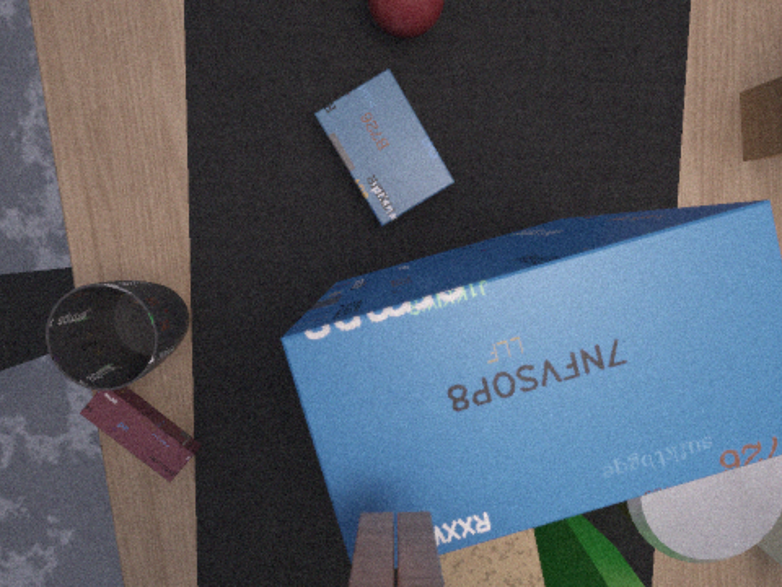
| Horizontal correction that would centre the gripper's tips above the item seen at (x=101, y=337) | 13.6 centimeters |
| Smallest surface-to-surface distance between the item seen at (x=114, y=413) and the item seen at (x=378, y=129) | 16.5 centimeters |
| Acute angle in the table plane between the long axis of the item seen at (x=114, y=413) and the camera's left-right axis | 41 deg |
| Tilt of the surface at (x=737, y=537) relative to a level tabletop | 0 deg |
